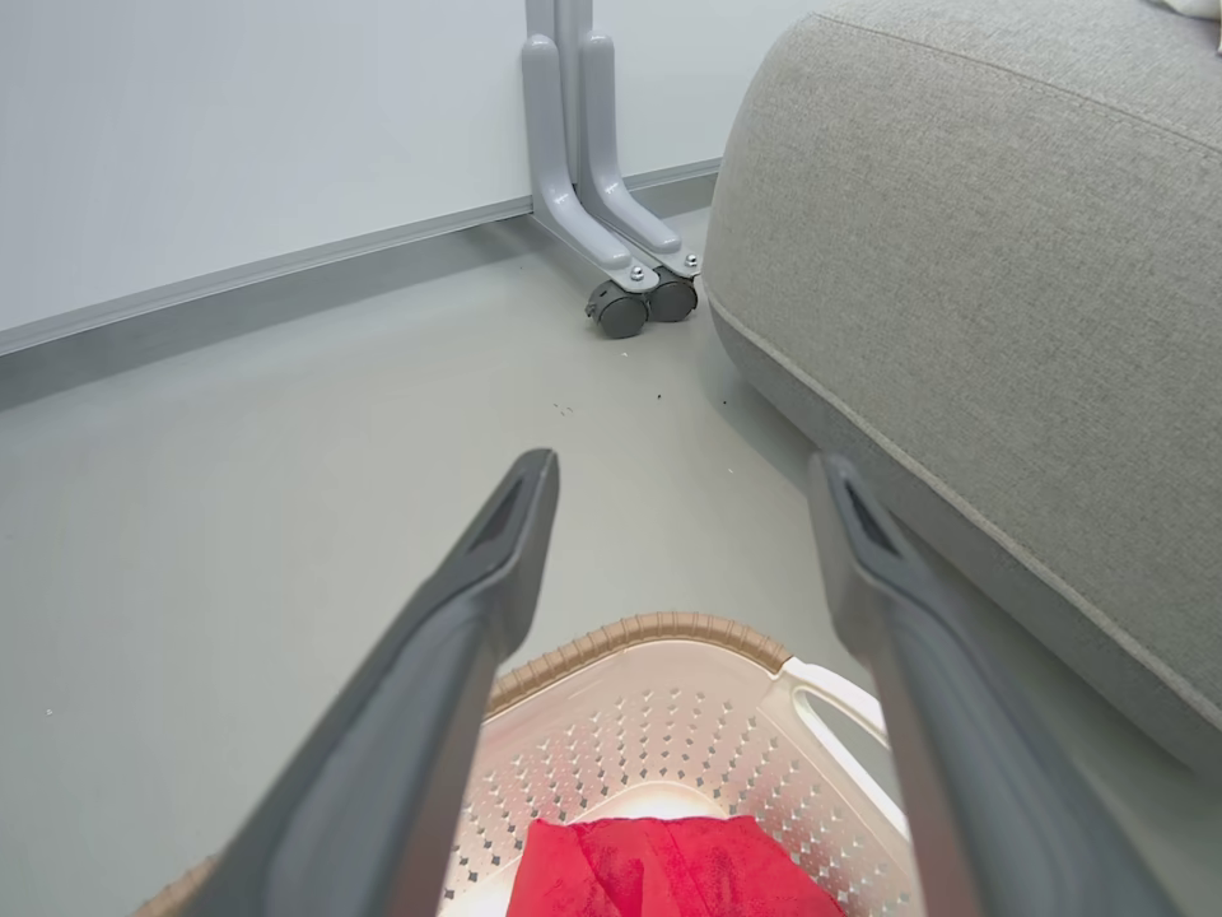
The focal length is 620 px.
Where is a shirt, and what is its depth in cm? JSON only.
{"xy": [666, 865], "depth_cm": 27.0}
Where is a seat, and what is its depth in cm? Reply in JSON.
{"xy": [1123, 320], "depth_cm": 27.2}
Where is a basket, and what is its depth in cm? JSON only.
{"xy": [666, 715], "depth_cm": 30.0}
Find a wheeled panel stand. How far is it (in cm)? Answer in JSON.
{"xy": [614, 255], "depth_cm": 64.3}
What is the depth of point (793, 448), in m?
0.56
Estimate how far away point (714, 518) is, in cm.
50.0
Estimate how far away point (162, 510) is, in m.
0.46
